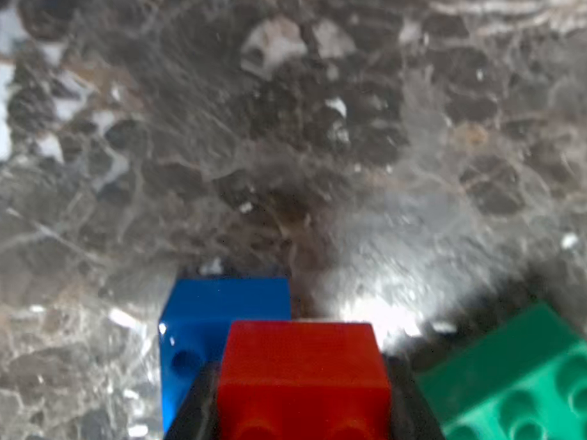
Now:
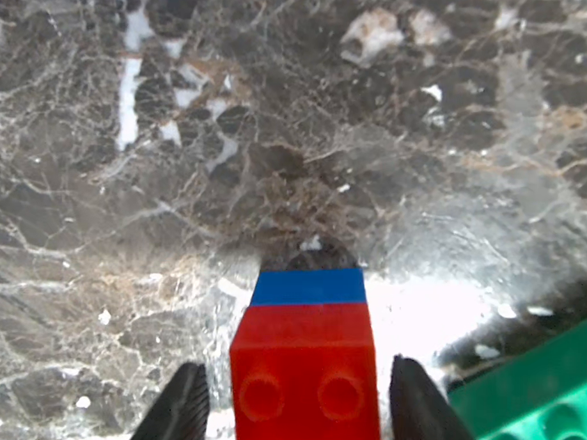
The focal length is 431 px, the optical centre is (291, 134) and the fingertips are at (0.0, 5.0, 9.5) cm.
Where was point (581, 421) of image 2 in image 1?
out of view
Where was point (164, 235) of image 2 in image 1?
[45, 263]
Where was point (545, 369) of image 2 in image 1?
[449, 385]
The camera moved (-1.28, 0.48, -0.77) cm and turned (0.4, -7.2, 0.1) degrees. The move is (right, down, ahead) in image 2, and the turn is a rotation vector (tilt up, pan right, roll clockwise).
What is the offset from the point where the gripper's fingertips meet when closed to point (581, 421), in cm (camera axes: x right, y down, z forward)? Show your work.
Match in image 1: out of view, so can't triangulate
Depth ≈ 10.9 cm
Right of the camera ≈ 7.4 cm
Down from the camera ≈ 6.8 cm
Offset = (right, down, depth) - fingertips = (7.4, 6.8, 10.9) - (0.0, 5.0, 9.5) = (7.4, 1.8, 1.4) cm
Between the fingers? no
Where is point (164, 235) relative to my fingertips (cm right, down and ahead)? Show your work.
Match in image 1: (45, 263)
Lens distortion: small
With the camera's turn undone = (45, 263) rotated by (-0.4, 7.2, -0.1) degrees = (112, 259)
Shift in x = 112 - 164 = -52 px
Pixels from centre = 112 - 291 = -179 px
Depth = (focal length · move right - pixels from centre · move ahead) / shift = (431 · (-1.28) - (-179) · (-0.77)) / (-52) = (-551.68 - 137.83) / (-52) = -689.51 / (-52) = 13.3 cm
Right of the camera ≈ -3.9 cm
Down from the camera ≈ 2.9 cm
Offset = (right, down, depth) - fingertips = (-3.9, 2.9, 13.3) - (0.0, 5.0, 9.5) = (-3.9, -2.1, 3.8) cm
Between the fingers? no
